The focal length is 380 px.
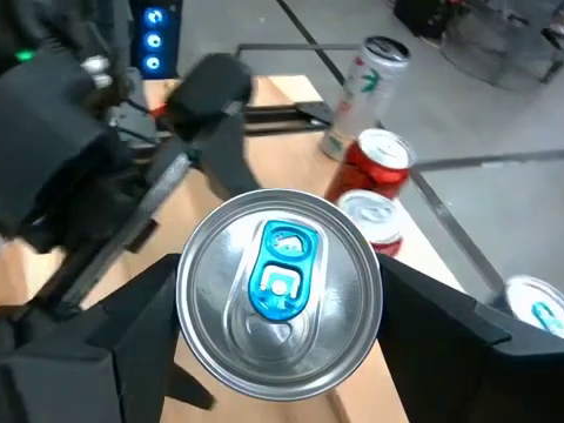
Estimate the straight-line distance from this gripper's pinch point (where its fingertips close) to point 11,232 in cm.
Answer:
8.6

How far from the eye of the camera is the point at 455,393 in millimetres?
72

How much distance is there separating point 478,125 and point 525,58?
112.1cm

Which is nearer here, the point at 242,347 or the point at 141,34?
the point at 242,347

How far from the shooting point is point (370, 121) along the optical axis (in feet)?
1.59

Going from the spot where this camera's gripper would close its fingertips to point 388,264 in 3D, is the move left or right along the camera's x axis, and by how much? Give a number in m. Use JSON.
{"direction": "right", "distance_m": 0.026}

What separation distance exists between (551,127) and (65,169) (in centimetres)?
326.7

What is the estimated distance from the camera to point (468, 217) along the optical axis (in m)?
1.93

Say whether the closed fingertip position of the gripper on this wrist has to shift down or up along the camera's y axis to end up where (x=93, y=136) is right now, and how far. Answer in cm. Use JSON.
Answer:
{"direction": "up", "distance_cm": 4.2}

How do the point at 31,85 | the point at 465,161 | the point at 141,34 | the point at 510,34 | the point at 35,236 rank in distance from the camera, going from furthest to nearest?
1. the point at 510,34
2. the point at 465,161
3. the point at 141,34
4. the point at 35,236
5. the point at 31,85

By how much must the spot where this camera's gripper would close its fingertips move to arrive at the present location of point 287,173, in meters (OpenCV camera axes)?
(0.005, -0.067, 0.390)

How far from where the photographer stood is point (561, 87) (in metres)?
3.19

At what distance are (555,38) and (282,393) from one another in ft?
12.97

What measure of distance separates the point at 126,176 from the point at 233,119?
0.06 m

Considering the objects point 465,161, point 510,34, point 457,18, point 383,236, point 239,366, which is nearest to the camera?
point 239,366

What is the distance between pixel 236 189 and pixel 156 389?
10.9 cm

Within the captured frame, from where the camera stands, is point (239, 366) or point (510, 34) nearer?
point (239, 366)

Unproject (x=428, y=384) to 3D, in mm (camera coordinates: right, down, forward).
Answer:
(29, 35, 80)

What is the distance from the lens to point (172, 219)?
1.516ft

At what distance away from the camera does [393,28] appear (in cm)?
325.5

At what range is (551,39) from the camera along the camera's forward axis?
123.64 inches

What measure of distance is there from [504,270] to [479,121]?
1.21m

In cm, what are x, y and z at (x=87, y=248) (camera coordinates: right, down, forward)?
(-8.6, 1.6, 16.2)

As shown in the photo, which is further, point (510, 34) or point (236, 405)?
point (510, 34)

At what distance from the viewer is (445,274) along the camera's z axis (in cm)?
45.8

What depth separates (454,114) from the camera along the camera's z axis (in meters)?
2.55

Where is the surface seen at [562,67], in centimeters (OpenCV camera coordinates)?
(221.7, -114.5, 321.1)
